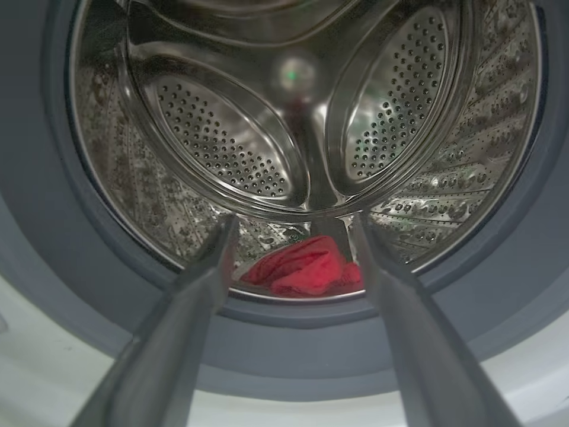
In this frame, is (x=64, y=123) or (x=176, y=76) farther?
(x=176, y=76)

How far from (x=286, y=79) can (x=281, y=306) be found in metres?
0.352

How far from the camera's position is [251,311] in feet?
0.903

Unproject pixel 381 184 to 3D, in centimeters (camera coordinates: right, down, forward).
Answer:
(17.5, -5.3, 52.1)

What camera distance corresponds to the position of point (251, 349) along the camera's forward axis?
236mm

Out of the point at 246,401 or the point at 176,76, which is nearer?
the point at 246,401

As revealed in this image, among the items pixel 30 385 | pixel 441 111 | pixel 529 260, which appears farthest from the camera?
pixel 441 111

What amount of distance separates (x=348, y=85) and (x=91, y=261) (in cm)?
42.5

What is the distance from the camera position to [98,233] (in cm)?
21.2

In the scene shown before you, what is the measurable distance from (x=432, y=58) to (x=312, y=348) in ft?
1.457

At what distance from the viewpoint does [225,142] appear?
515 millimetres

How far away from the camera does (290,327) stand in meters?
0.264

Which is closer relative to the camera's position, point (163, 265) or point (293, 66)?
point (163, 265)

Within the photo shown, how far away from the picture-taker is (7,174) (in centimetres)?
14.0

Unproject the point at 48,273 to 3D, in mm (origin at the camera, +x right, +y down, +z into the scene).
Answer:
(-130, 33, 165)

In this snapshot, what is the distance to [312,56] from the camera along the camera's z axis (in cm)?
44.5

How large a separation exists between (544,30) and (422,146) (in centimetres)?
34.3

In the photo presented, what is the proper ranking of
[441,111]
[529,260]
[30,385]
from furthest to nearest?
[441,111] > [30,385] > [529,260]

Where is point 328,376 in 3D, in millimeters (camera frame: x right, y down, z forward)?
(33, 123, 220)

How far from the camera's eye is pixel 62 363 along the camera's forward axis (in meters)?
0.221

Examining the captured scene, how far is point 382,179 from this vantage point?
1.702 feet

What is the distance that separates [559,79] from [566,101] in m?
0.012

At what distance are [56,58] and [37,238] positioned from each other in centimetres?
9.7
